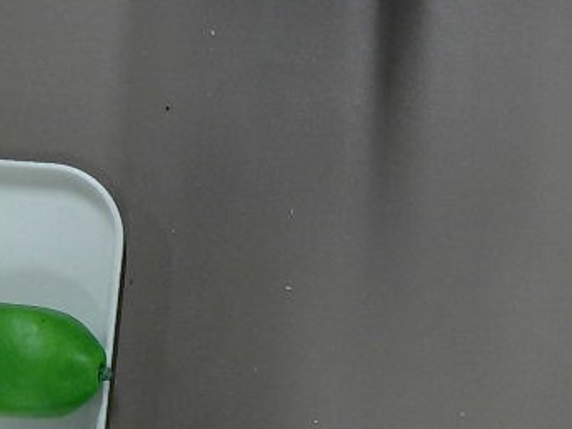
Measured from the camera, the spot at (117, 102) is 15.3 in away.
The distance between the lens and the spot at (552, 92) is 14.8 in.
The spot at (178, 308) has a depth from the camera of 14.6 in.
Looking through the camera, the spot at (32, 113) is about 15.4 in away.
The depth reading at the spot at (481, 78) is 14.9 in.
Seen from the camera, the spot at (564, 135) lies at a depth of 14.7 in.
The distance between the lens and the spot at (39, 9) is 15.7 in.
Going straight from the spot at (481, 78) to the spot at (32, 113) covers 8.6 in.
